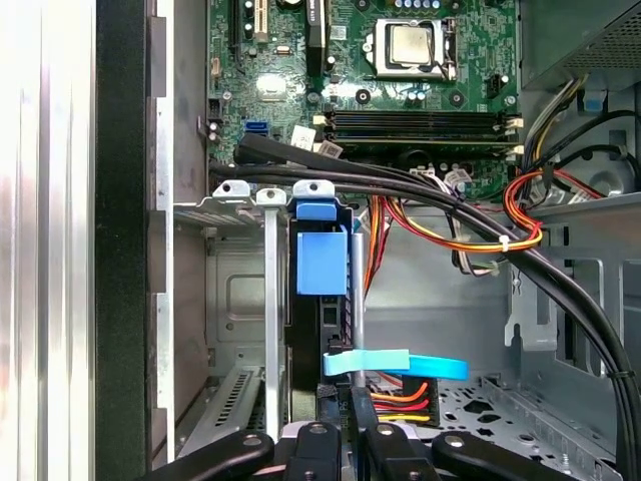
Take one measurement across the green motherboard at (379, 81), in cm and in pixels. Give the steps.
Real size ≈ 24.5 cm
Edges: (208, 81), (516, 81)
Size in pixels = 516 - 208 = 308 px
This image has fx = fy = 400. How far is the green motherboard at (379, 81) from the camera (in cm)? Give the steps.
Distance = focal length * real size / size in pixels = 400 * 24.5 / 308 = 31.8 cm
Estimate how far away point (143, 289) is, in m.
0.15
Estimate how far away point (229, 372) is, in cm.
30.4
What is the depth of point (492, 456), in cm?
9.8
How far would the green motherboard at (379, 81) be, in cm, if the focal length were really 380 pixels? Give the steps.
Distance = focal length * real size / size in pixels = 380 * 24.5 / 308 = 30.2 cm
